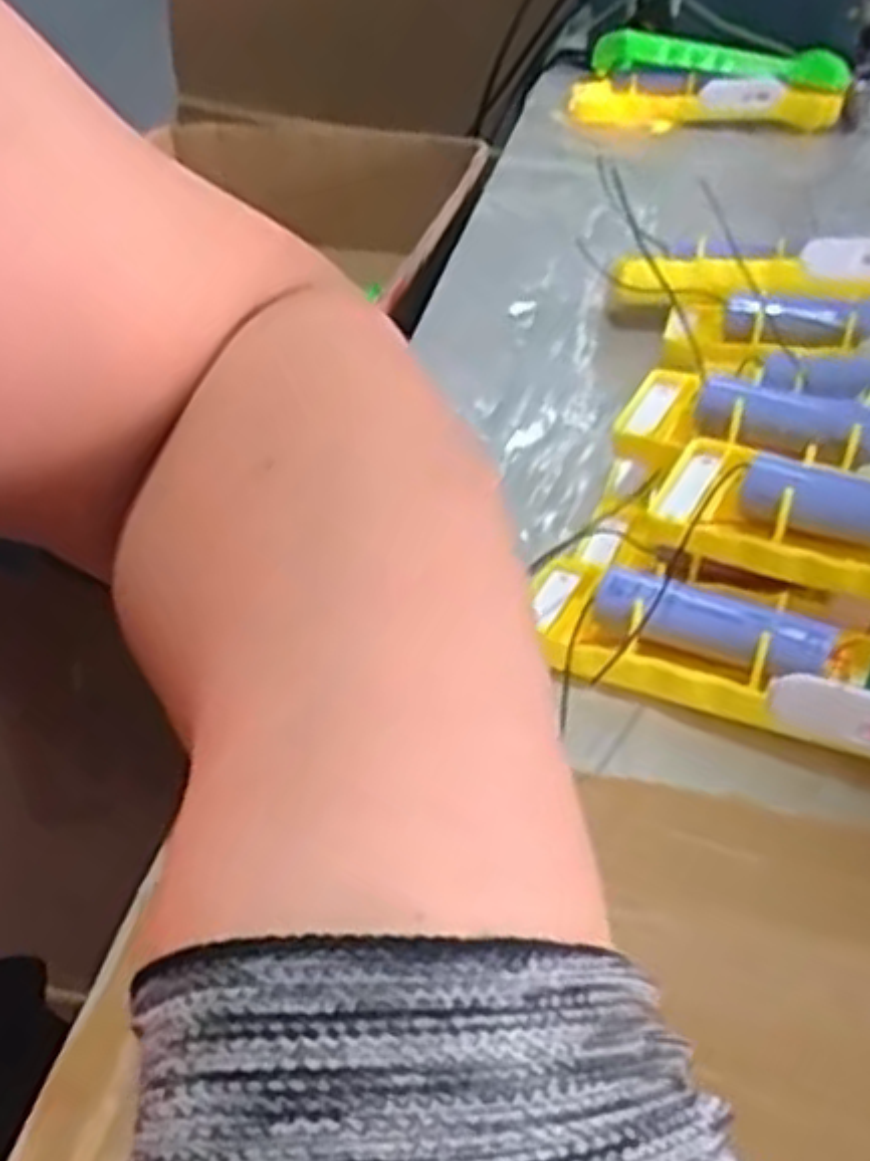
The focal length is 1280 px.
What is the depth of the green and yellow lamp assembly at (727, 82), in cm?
82.7
